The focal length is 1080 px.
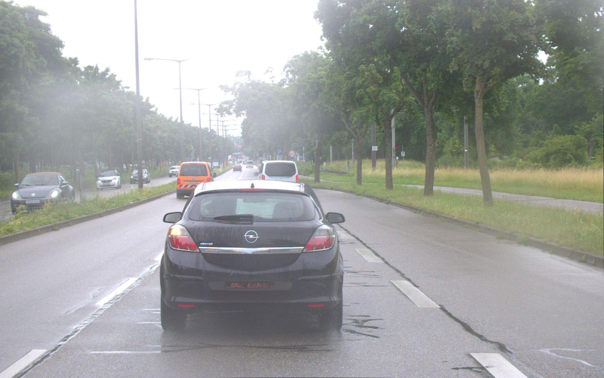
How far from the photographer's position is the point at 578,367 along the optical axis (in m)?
8.58

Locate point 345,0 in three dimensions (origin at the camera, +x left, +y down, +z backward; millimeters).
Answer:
(-1866, -7480, -43949)

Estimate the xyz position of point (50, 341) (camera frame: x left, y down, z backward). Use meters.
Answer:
(2.23, 1.38, -9.61)

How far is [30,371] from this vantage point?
8244 mm

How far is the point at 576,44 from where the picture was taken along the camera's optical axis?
21346 mm

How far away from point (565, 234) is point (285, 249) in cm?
1369

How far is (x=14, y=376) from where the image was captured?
317 inches

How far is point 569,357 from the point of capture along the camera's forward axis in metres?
9.20

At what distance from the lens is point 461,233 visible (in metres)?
26.0

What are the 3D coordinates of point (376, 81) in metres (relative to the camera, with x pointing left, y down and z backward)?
(-3.83, -5.17, -54.14)

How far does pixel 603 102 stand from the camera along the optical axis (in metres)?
21.5

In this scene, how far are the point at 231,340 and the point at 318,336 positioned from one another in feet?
2.54

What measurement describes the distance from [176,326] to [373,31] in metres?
35.0

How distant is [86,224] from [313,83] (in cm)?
4928

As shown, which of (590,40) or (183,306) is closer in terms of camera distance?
(183,306)

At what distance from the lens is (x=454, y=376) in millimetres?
8197

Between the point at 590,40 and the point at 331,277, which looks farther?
the point at 590,40

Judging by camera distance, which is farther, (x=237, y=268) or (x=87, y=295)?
(x=87, y=295)

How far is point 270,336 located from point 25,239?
1437 cm

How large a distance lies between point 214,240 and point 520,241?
51.3 feet

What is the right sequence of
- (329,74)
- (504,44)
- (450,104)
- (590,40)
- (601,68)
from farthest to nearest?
(329,74)
(450,104)
(504,44)
(590,40)
(601,68)

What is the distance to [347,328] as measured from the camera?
9.03 meters

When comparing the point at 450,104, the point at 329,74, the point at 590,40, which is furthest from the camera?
the point at 329,74
